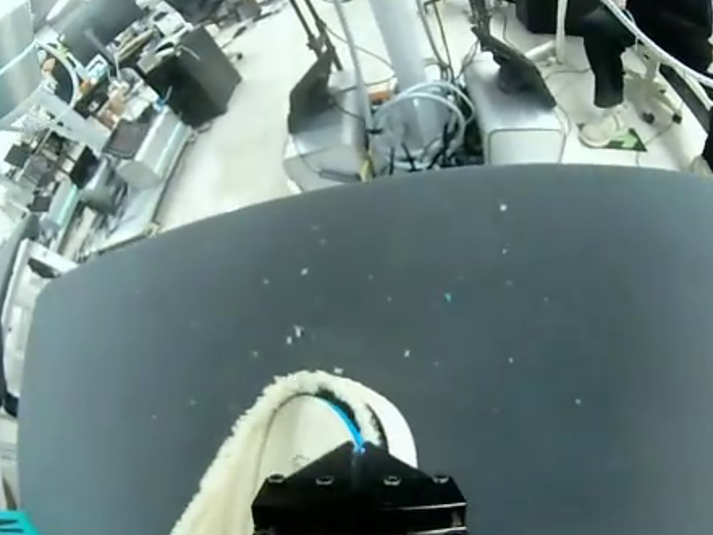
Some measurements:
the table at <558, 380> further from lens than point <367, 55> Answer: Nope
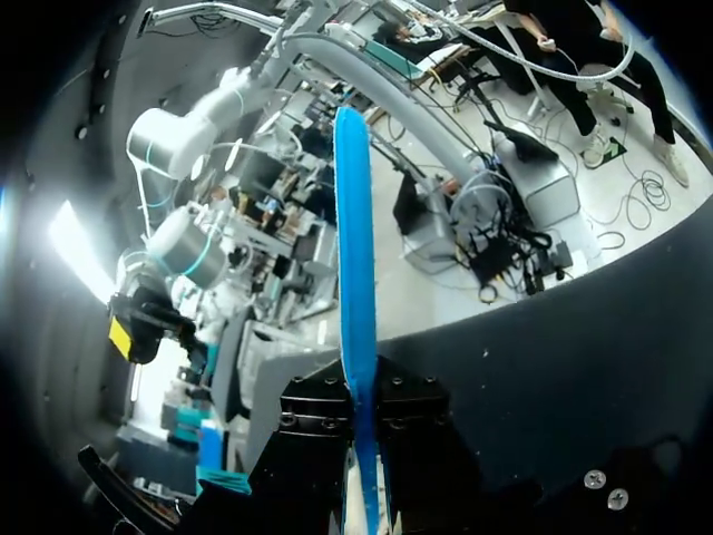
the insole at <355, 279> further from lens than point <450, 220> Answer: Nope
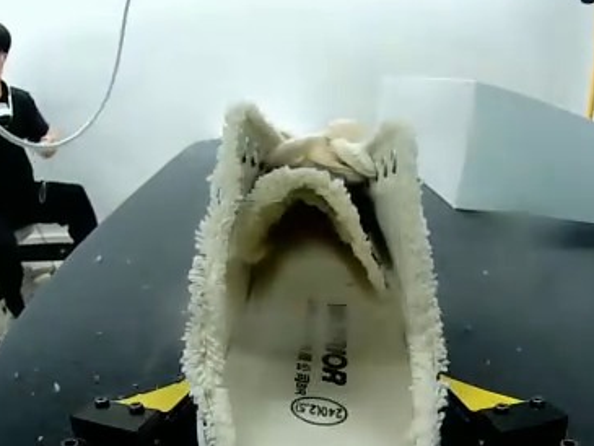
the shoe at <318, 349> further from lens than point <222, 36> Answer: Nope
